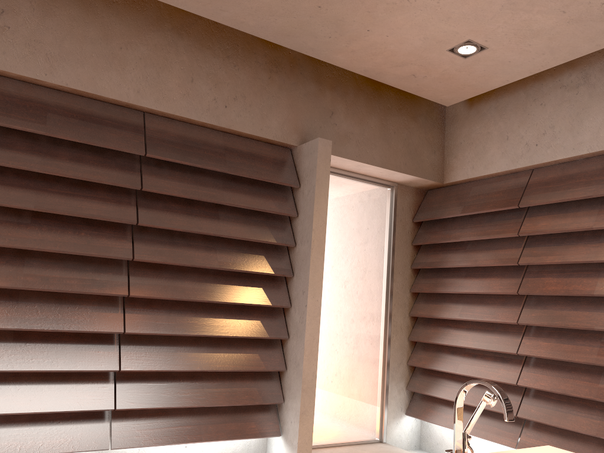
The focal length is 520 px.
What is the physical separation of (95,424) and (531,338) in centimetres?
258

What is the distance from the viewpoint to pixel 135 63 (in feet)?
9.57

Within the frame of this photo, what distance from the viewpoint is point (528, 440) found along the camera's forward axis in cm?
318

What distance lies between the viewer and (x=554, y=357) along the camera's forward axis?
308cm

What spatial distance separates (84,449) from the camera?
253 centimetres

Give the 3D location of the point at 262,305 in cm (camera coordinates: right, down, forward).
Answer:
(-23, 47, 312)

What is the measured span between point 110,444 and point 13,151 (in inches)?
62.0

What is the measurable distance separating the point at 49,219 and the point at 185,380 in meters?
1.12

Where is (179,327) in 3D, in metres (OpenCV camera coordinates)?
(-0.67, 0.55, 2.85)

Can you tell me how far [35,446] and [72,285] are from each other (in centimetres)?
75

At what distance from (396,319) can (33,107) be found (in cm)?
287

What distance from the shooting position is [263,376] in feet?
10.4

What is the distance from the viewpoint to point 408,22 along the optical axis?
2.80 m

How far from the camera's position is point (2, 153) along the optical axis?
2486mm

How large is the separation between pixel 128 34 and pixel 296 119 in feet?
3.72

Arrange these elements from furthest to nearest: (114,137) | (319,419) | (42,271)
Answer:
(319,419), (114,137), (42,271)

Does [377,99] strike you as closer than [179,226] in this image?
No

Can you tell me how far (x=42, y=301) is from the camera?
2.56 m

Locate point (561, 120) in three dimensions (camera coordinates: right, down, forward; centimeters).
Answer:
(166, -68, 334)

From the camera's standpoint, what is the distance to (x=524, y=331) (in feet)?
11.0

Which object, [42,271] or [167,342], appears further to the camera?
[167,342]

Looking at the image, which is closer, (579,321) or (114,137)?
(114,137)

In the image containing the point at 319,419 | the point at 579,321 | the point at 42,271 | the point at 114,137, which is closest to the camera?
the point at 42,271
